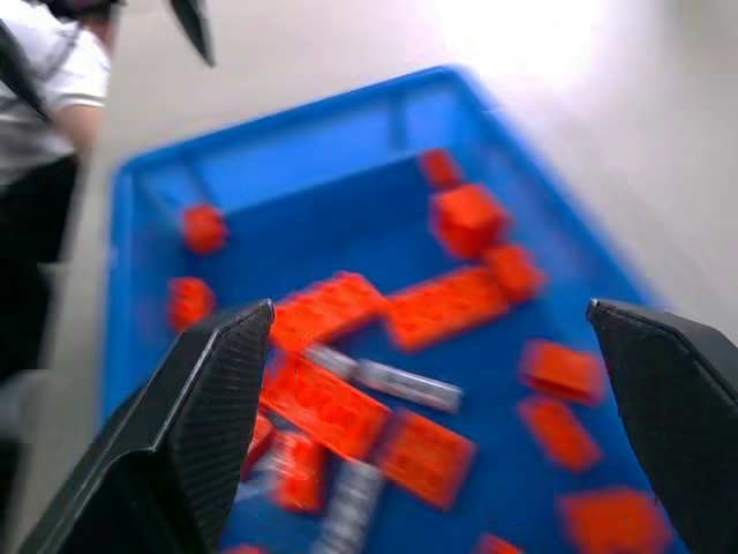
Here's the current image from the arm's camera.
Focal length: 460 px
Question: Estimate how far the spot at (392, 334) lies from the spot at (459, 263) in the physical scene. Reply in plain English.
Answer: approx 6.0 centimetres

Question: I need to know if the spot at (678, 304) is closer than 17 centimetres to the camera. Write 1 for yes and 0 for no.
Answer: 0

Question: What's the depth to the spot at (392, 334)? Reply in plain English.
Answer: 23.8 centimetres from the camera.

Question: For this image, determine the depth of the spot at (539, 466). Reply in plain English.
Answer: Roughly 19.4 centimetres from the viewpoint.

